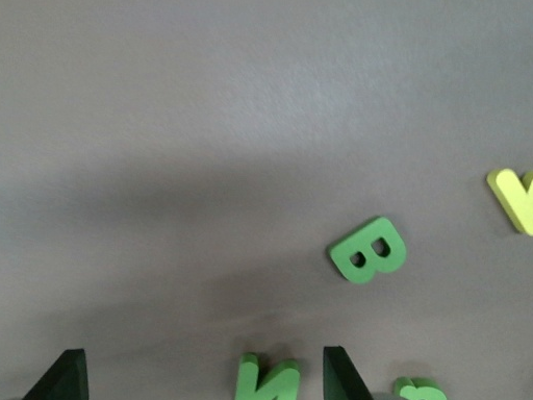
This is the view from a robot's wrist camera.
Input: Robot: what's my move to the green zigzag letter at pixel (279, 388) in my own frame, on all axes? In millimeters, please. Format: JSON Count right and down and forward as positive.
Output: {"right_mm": 34, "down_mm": 33, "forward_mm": 30}
